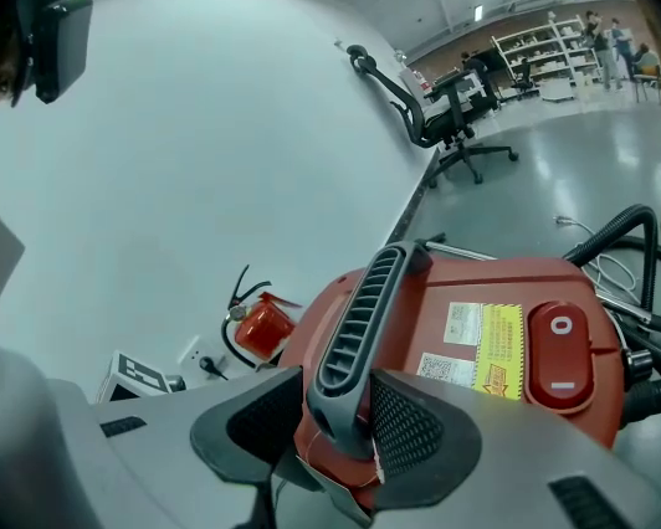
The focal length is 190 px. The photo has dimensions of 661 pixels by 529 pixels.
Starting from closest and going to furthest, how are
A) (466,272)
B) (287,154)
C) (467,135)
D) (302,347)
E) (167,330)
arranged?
1. (466,272)
2. (302,347)
3. (167,330)
4. (287,154)
5. (467,135)

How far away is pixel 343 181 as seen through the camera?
30.27 inches

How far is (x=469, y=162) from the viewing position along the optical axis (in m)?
0.980

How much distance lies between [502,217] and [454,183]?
614mm

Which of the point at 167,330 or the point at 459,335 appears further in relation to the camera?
the point at 167,330

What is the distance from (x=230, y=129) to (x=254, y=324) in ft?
1.920

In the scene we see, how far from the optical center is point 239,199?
0.502 meters

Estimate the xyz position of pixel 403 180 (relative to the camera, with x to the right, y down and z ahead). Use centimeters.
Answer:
(46.1, -54.2, 110.8)

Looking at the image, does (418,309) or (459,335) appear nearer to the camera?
(459,335)

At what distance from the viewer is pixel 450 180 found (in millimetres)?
1180

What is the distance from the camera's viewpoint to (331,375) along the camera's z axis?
9.3 centimetres

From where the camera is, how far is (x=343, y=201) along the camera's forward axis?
0.757 meters

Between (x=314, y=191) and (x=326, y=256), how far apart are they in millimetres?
243

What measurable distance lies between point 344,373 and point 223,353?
477 mm

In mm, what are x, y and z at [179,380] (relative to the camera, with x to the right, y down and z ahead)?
(-174, 130, 160)

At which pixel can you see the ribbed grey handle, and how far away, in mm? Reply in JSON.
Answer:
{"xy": [360, 306], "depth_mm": 114}

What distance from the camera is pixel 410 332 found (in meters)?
0.115

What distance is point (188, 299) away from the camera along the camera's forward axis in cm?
39.7
